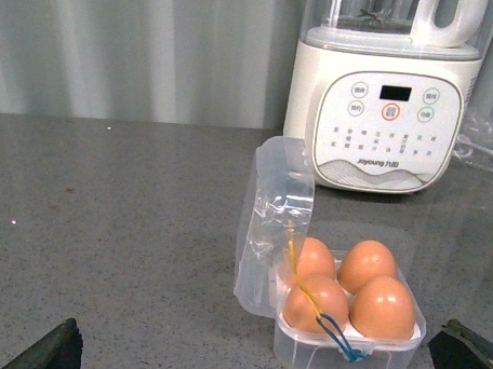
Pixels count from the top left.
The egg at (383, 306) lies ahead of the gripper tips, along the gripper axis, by 14 centimetres.
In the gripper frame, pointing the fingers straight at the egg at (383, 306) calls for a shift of 10 centimetres to the right and 10 centimetres down.
